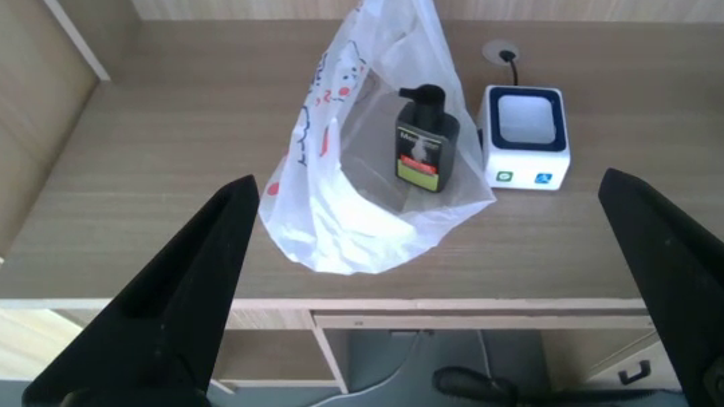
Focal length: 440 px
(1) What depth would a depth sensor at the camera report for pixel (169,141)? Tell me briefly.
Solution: Somewhere near 23.2 inches.
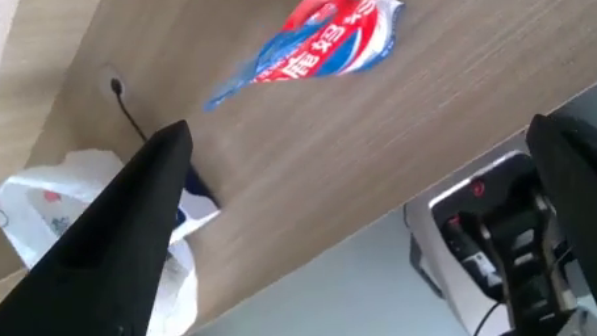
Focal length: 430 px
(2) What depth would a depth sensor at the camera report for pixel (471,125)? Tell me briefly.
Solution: Somewhere near 16.5 inches.
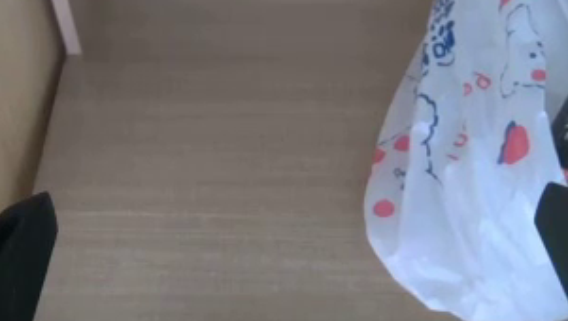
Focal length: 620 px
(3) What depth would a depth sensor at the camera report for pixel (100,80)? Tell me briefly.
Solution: Somewhere near 24.4 inches.
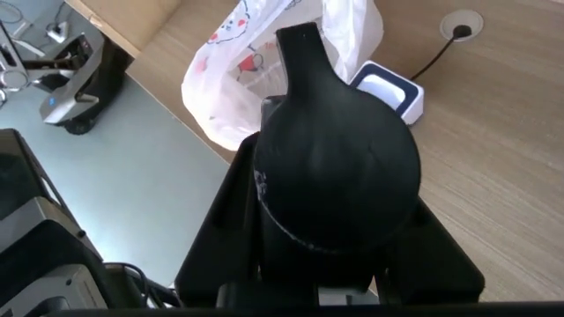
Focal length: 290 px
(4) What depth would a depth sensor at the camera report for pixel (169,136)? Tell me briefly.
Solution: Somewhere near 63.3 inches.
